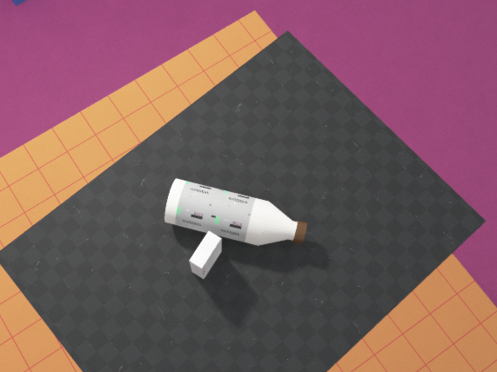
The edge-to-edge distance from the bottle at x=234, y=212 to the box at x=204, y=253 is 8 millimeters.
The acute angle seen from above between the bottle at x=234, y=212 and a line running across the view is 14 deg.
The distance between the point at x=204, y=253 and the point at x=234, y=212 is 71 millimeters.
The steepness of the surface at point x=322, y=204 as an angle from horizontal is 0 deg.
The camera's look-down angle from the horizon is 70 deg.
